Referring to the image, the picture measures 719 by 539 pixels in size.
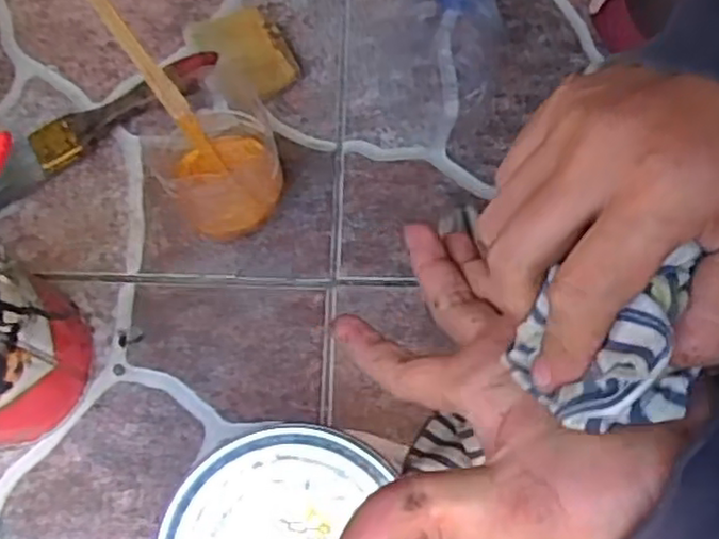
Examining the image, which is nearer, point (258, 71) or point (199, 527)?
point (199, 527)

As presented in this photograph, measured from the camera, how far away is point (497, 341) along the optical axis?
0.882 ft

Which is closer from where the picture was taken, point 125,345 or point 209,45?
point 125,345

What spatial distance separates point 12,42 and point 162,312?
0.768 feet

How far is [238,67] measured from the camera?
19.56 inches

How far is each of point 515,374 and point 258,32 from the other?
1.106 feet

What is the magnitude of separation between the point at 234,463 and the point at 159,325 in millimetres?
172

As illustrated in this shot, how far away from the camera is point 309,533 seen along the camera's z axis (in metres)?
0.295

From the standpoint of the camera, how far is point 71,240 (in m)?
0.471

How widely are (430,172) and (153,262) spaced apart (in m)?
0.184

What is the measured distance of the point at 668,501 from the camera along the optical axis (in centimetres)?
20.8

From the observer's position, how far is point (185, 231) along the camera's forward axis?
18.42 inches

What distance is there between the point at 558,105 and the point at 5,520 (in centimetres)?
37.1

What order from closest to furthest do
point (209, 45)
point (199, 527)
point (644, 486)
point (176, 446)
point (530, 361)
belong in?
point (644, 486)
point (530, 361)
point (199, 527)
point (176, 446)
point (209, 45)

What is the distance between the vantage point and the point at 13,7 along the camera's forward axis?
1.758 ft

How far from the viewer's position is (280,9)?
52.6 cm

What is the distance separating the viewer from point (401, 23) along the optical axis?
0.519 metres

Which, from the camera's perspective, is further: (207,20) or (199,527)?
(207,20)

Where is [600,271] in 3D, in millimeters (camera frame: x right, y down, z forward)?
(66, 0, 205)

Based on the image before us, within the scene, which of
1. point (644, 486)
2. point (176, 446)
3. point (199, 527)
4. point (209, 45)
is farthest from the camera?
point (209, 45)

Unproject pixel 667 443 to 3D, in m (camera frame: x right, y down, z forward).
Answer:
(0.091, 0.052, 0.220)

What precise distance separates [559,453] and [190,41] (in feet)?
1.257

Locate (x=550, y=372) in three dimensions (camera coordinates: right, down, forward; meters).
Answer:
(0.061, 0.033, 0.237)
